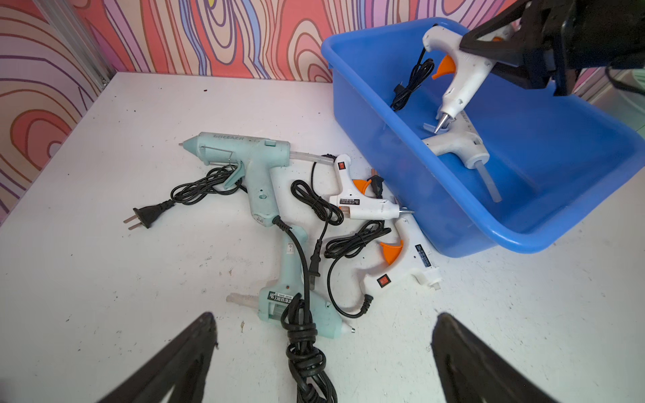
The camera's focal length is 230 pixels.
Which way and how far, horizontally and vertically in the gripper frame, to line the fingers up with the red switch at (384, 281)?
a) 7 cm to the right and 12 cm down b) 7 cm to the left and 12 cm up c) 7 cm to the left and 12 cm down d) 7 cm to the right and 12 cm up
a
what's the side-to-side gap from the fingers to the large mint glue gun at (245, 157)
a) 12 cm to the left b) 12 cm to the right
a
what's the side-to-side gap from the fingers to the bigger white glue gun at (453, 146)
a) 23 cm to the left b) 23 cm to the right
b
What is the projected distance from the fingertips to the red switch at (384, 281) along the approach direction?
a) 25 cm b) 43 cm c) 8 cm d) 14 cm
d
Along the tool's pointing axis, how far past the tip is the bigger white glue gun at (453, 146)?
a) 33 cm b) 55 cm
a
